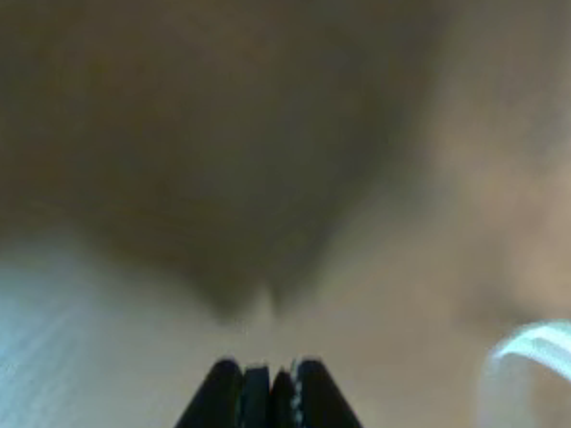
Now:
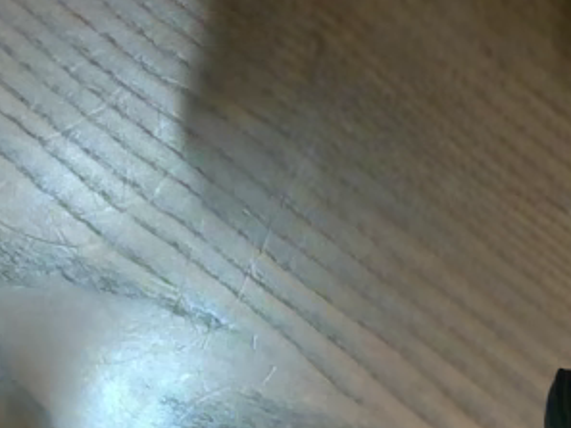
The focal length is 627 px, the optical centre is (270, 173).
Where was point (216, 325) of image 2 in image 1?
out of view
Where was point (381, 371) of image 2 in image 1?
out of view
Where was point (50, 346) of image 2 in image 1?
out of view
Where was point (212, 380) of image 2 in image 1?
out of view
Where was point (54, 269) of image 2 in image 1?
out of view
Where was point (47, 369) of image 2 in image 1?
out of view
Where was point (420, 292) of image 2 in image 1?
out of view
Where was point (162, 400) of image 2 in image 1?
out of view
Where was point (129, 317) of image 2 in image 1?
out of view
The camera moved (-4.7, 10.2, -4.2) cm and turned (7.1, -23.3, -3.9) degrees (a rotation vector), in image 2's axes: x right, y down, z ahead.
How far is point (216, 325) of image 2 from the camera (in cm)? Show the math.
Same point in image 1: out of view, so can't triangulate
Estimated depth ≈ 17.6 cm
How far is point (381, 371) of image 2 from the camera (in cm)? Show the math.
Same point in image 1: out of view, so can't triangulate
Estimated depth ≈ 17.9 cm
